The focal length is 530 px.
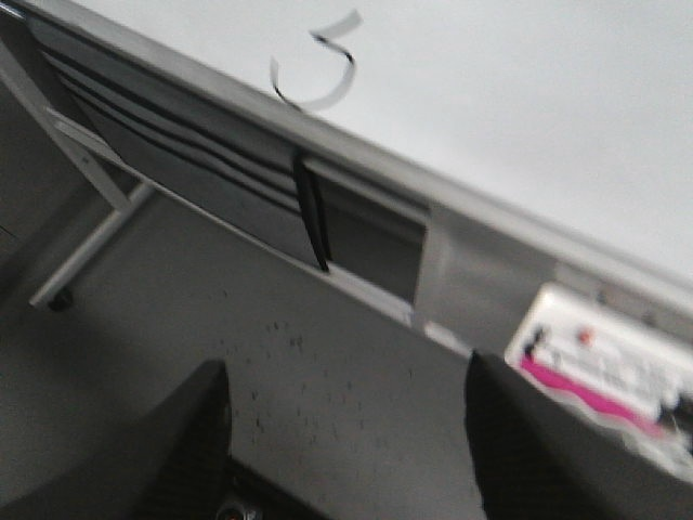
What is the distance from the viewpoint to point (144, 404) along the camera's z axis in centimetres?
112.5

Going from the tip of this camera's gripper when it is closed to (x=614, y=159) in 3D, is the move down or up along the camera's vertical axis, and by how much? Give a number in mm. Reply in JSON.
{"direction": "up", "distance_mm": 79}

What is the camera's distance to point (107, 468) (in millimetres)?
73

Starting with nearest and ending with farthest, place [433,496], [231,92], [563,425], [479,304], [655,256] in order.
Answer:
1. [563,425]
2. [655,256]
3. [231,92]
4. [479,304]
5. [433,496]

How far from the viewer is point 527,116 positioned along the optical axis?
295 millimetres

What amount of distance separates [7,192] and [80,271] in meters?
0.243

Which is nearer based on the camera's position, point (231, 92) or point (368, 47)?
point (368, 47)

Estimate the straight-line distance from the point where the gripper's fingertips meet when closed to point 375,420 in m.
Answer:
1.000

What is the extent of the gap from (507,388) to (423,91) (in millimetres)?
253

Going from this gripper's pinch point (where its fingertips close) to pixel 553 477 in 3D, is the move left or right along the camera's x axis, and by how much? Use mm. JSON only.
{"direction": "right", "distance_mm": 27}

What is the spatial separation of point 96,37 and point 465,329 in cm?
48.1

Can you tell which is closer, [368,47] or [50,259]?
[368,47]

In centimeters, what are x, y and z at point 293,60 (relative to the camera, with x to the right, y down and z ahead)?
(-3.8, -12.5, 35.3)

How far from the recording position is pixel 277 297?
119.6 centimetres

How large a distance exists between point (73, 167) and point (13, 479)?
0.658 meters

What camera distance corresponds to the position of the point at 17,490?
1.078 meters

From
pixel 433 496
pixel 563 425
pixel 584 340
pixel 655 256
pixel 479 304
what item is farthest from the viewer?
pixel 433 496

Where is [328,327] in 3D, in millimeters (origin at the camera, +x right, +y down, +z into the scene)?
(-49, 173, 1158)

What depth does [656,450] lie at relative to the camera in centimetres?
41.8

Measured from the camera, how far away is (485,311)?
0.557 metres

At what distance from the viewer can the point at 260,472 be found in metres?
1.039

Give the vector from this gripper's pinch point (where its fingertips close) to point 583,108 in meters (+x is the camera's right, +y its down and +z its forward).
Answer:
(0.121, -0.105, 0.163)

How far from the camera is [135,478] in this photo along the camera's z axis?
7.0 centimetres

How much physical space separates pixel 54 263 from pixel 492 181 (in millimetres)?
1233

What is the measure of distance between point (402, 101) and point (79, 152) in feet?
2.968

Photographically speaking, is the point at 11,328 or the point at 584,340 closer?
the point at 584,340

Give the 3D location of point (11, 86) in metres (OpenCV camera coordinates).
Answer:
(-0.529, -0.253, 0.833)
